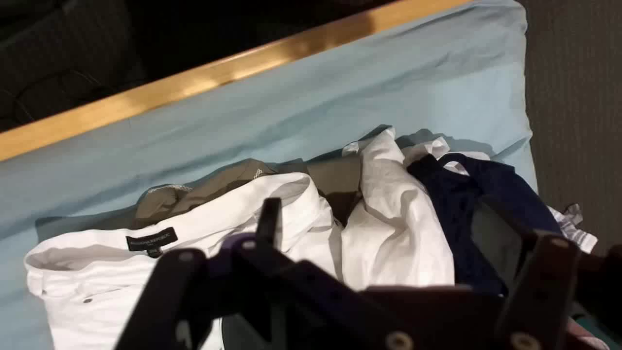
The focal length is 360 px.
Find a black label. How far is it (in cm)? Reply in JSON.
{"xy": [147, 243], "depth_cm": 42.2}
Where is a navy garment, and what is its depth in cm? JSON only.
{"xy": [493, 185], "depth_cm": 45.7}
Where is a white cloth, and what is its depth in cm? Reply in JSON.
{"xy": [87, 277], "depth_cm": 41.9}
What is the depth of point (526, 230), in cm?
12.9
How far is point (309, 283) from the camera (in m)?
0.089
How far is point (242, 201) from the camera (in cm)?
45.3
